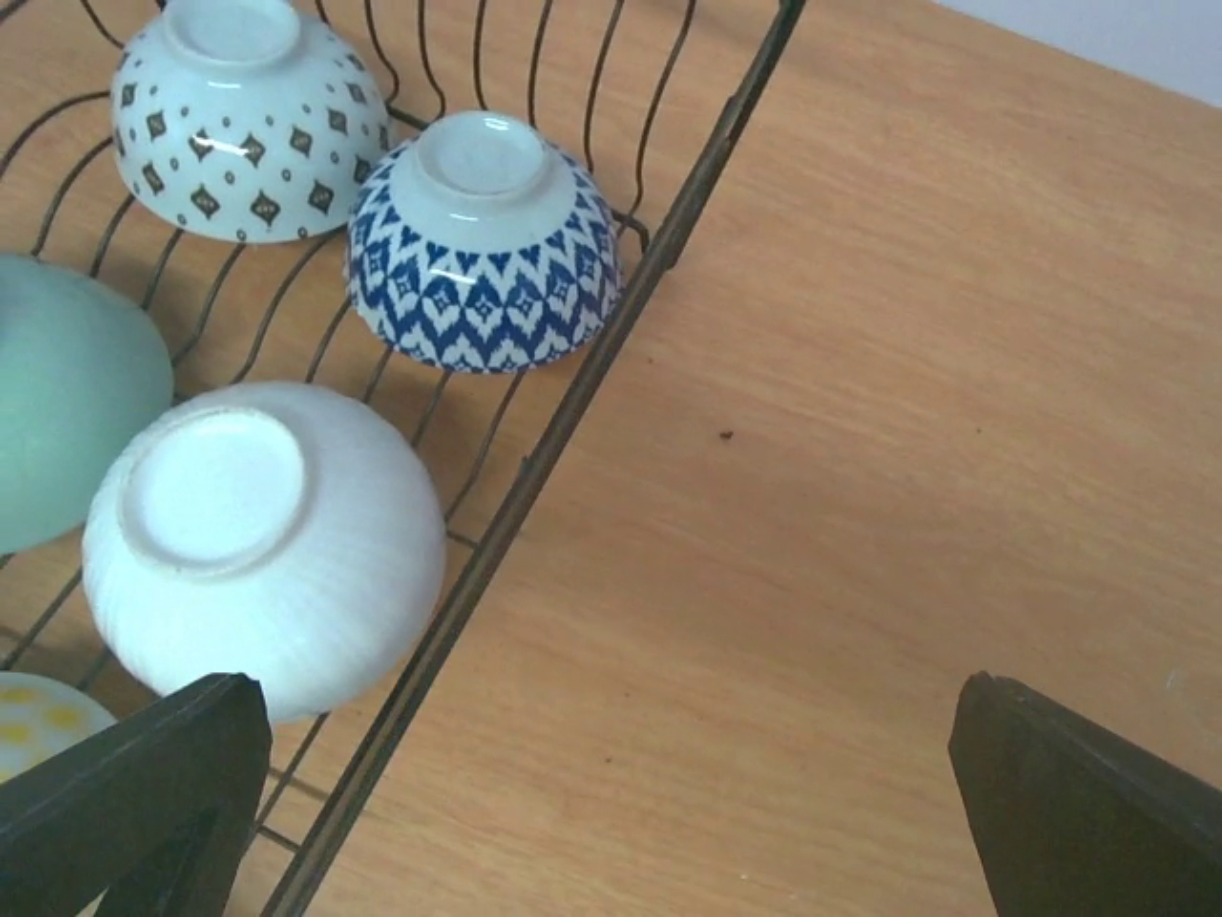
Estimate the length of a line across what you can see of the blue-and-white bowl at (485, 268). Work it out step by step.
True size ≈ 9.9 cm
Opposite edges: (407, 352), (563, 151)
Size in the image = sqrt((563 - 407)^2 + (352 - 151)^2) = 254 px
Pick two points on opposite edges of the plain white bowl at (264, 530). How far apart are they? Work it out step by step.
True size ≈ 11.1 cm
Opposite edges: (93, 505), (440, 588)
Size in the image = sqrt((440 - 93)^2 + (588 - 505)^2) = 357 px
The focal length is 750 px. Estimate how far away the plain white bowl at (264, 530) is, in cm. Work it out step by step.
Depth = focal length * true size / size in the image = 750 * 11.1 / 357 = 23.3 cm
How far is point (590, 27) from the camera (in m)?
0.428
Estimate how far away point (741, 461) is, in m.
0.337
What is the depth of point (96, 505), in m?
0.235
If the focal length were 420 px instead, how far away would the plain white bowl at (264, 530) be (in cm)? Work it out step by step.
Depth = focal length * true size / size in the image = 420 * 11.1 / 357 = 13.1 cm
